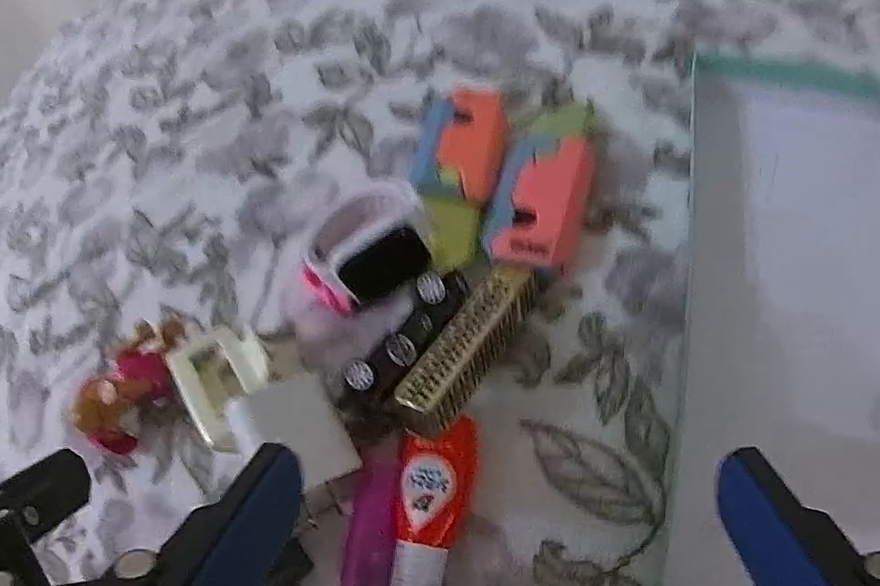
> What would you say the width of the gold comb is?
approx. 0.022 meters
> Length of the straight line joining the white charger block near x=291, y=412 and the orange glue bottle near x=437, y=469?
approx. 0.058 meters
